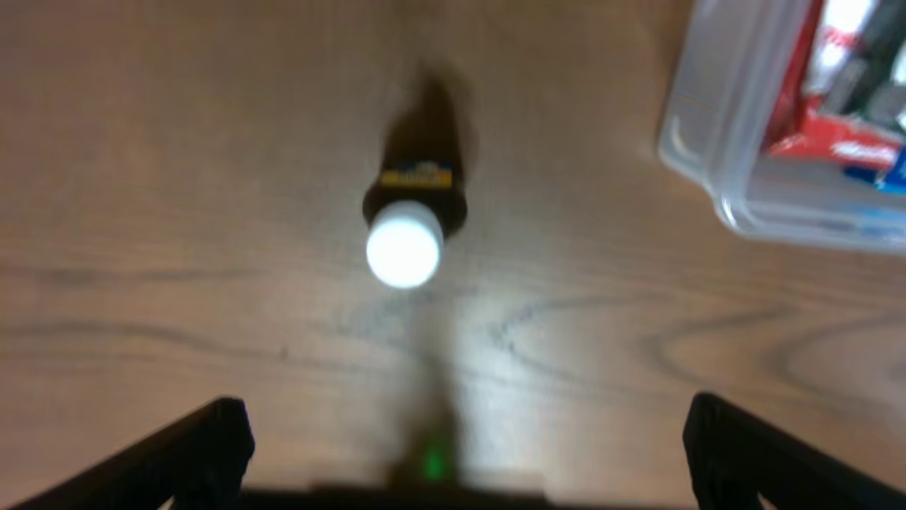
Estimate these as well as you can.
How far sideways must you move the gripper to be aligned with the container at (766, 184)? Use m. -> 0.193 m to the right to line up with the container at (766, 184).
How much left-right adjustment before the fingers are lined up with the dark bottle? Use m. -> That's 0.016 m to the left.
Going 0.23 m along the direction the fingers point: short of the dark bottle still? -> No
